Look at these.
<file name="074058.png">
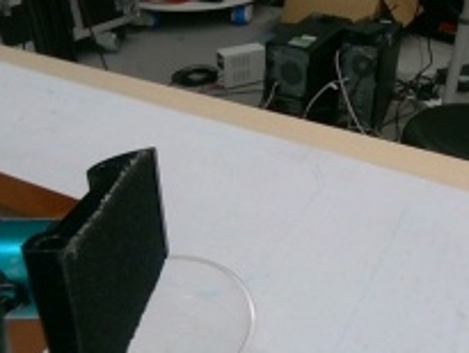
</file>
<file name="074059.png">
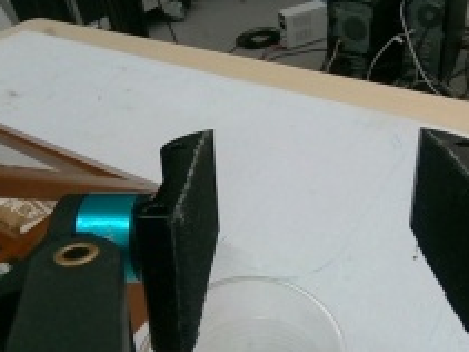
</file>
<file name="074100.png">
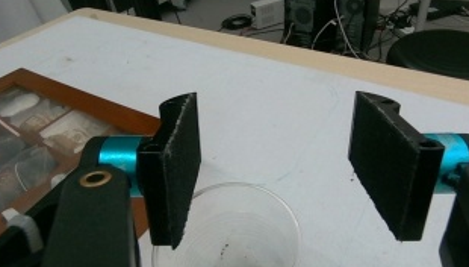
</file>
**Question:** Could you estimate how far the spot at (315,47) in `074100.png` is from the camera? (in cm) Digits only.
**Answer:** 171.7

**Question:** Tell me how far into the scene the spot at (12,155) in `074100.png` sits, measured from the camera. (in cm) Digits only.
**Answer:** 29.1

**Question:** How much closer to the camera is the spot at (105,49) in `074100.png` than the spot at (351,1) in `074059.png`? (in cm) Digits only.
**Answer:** 103.2

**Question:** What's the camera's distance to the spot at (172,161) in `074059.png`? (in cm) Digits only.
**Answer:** 10.0

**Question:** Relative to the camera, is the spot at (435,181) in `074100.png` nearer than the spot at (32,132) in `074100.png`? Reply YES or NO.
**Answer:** YES

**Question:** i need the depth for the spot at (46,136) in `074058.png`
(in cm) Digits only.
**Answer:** 50.5

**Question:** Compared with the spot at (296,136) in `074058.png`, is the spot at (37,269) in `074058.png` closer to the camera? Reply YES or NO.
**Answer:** YES

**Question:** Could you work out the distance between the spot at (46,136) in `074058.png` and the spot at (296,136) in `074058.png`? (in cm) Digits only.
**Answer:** 24.1

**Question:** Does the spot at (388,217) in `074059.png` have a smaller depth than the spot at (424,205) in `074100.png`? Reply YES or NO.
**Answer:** NO

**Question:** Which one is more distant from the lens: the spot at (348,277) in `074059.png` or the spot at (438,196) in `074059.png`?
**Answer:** spot at (348,277) in `074059.png`

